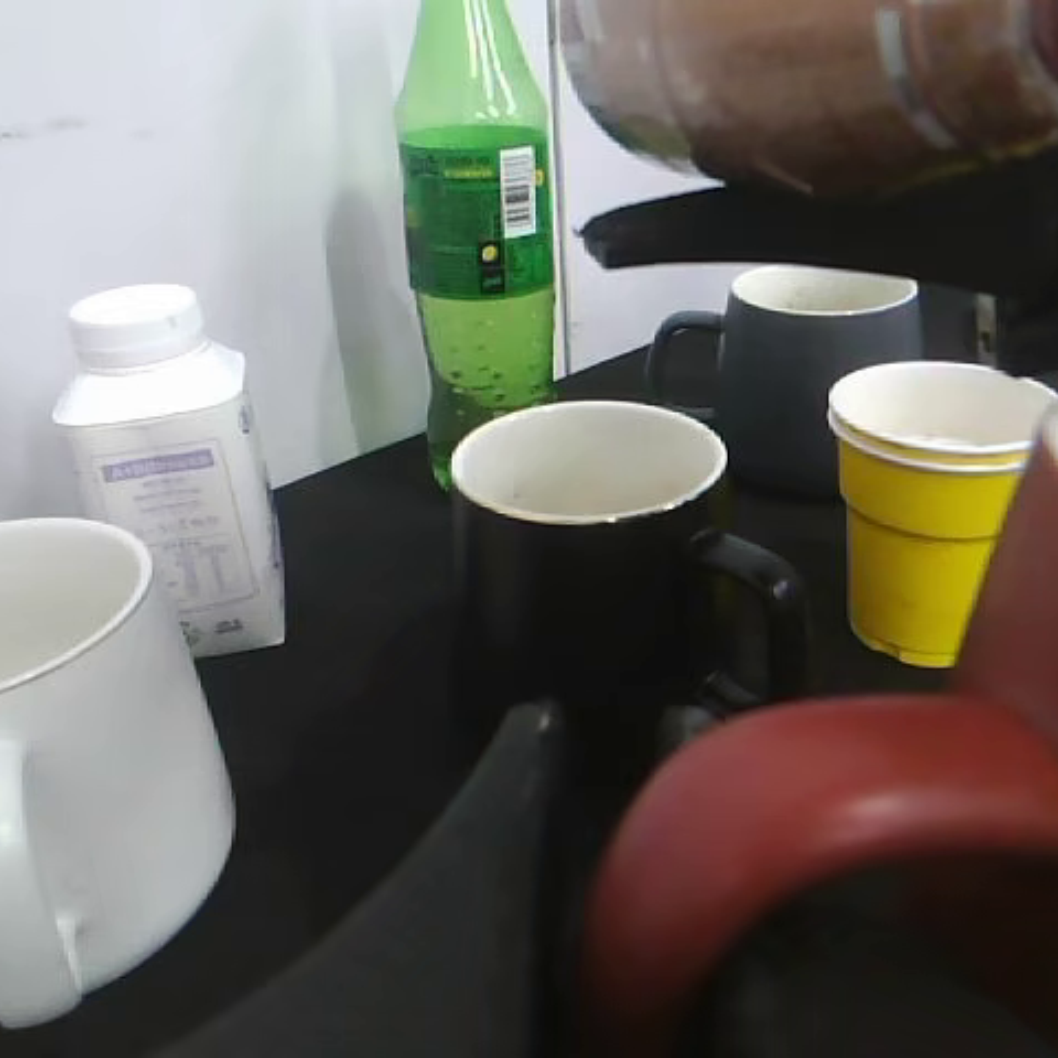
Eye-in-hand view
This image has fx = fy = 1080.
> Give the depth of the green bottle located at (x=470, y=221) relative to the camera. Measure in inches. Roughly is fine.
About 17 inches
> Need the farther of the white milk bottle located at (x=168, y=463) and the white mug located at (x=12, y=752) from the camera.
The white milk bottle
> Give me the direct distance from the green bottle located at (x=470, y=221) to the white milk bottle located at (x=168, y=463). Measure in inches. Roughly is fine.
About 6 inches
> Find the distance between the grey mug located at (x=805, y=364) and the camera. Measure in inches. Roughly is fine.
About 18 inches
